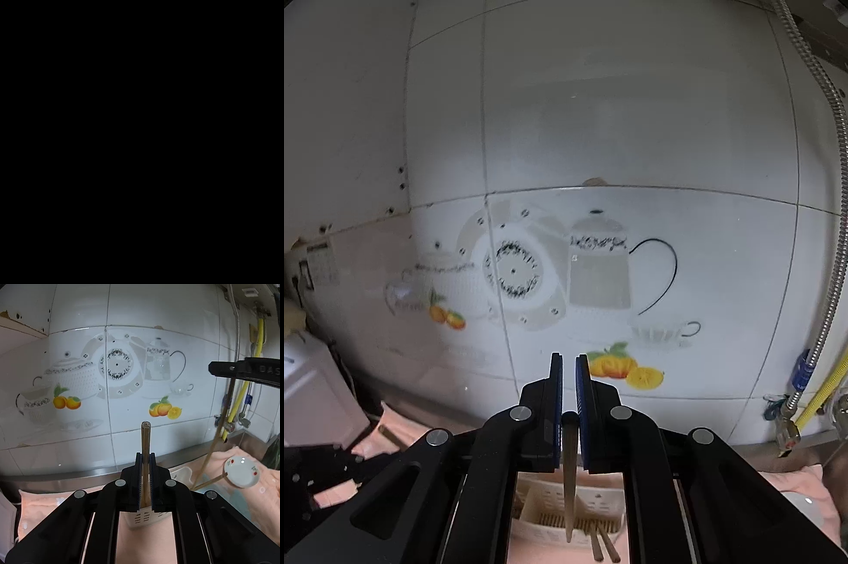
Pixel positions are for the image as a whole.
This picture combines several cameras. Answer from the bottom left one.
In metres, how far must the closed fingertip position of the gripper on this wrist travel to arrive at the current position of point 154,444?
0.26

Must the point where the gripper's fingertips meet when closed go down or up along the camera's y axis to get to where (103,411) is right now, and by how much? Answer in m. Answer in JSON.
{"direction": "up", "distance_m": 0.063}

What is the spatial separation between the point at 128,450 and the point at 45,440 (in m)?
0.23

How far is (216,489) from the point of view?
386 mm

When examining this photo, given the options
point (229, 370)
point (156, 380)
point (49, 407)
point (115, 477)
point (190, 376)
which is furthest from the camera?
point (115, 477)

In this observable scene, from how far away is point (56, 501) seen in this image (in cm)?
31.8

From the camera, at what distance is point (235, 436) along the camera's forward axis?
1.662 feet

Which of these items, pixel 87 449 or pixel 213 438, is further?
pixel 213 438

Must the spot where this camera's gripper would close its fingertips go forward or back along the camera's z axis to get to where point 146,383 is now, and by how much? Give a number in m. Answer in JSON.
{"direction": "forward", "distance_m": 0.165}

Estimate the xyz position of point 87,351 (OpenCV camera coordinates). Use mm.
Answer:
(-106, -144, 222)

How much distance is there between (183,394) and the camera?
34.0cm

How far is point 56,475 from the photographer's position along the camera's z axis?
312 mm

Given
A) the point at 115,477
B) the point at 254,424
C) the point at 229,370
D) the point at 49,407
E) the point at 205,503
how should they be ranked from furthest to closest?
the point at 254,424 > the point at 115,477 > the point at 49,407 > the point at 229,370 > the point at 205,503

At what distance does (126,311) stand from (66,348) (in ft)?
0.48

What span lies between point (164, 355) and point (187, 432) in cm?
25.0

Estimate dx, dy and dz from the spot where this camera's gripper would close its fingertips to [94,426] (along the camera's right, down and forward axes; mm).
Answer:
(-113, -28, 169)

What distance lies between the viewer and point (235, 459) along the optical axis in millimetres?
475

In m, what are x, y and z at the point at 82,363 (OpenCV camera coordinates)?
(-0.116, -0.122, 0.229)

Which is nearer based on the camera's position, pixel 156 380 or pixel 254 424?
pixel 156 380

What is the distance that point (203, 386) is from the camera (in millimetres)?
350

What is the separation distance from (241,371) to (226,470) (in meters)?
0.49

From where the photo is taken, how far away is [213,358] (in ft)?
1.04

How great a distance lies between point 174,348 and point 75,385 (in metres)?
0.24

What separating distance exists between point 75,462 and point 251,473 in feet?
2.21

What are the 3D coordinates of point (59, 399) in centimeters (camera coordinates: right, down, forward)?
(-17.3, -5.3, 24.4)

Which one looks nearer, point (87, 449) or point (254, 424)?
point (87, 449)

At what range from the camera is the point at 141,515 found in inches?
9.65
